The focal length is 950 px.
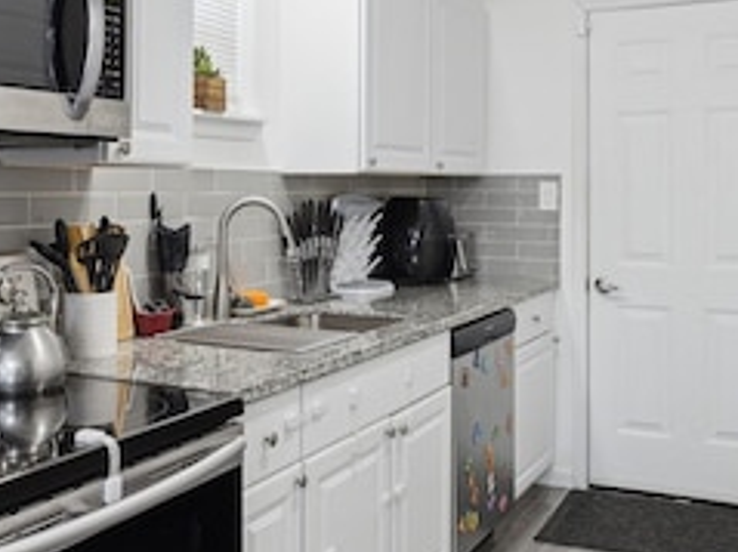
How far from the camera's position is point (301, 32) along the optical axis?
10.9 ft

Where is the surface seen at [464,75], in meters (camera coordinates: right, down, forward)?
(0.41, -0.88, 4.11)

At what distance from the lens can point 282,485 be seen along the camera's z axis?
6.89 ft

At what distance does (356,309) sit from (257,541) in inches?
52.2

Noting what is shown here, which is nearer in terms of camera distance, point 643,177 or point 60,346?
point 60,346

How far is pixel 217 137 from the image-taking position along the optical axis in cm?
306

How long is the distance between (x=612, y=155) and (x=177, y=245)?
222 cm

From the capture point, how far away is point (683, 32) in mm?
4009

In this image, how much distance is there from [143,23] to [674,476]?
3.07 metres

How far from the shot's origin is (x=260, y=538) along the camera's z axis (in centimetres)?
204

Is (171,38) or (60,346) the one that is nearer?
(60,346)

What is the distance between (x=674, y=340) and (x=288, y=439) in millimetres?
2500

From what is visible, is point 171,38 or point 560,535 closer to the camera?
point 171,38

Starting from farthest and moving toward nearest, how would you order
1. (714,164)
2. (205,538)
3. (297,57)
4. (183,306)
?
(714,164) → (297,57) → (183,306) → (205,538)

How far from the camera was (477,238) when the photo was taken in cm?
445

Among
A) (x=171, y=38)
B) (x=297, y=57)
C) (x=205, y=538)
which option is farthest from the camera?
(x=297, y=57)

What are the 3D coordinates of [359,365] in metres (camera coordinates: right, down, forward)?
(-0.03, 0.22, 2.43)

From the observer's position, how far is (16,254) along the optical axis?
87.0 inches

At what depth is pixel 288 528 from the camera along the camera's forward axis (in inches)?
84.6

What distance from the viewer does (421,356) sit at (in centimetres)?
283

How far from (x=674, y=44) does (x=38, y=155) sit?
2.91m

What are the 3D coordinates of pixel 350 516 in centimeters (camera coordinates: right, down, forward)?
(-5, 60, 243)

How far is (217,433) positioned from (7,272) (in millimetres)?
666
